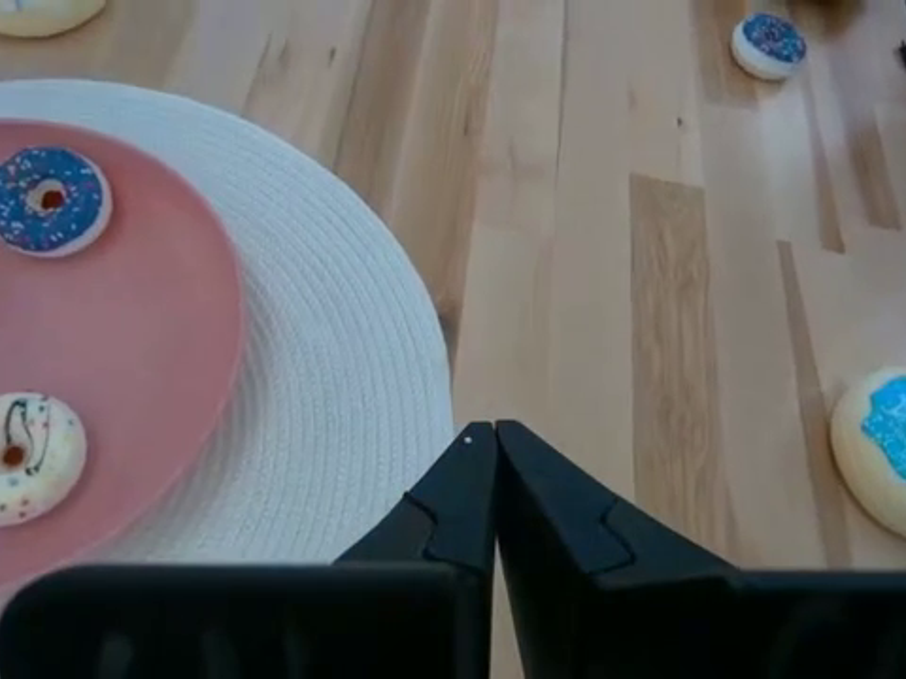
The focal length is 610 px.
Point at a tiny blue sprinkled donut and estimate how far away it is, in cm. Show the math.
Pixel: (50, 189)
Edges: (49, 148), (49, 255)
Size in the image = 255 - 148 = 107 px
True size ~ 4.7 cm
Depth = focal length * true size / size in the image = 610 * 4.7 / 107 = 26.8 cm
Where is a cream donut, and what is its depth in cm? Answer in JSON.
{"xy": [8, 461], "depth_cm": 21.6}
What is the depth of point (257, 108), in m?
0.327
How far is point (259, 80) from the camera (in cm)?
33.5
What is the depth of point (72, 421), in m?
0.227
